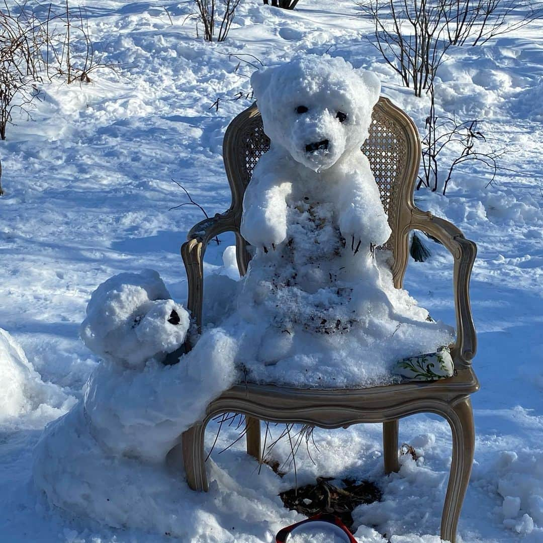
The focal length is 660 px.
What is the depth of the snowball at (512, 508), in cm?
181.8
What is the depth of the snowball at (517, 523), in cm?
177.5
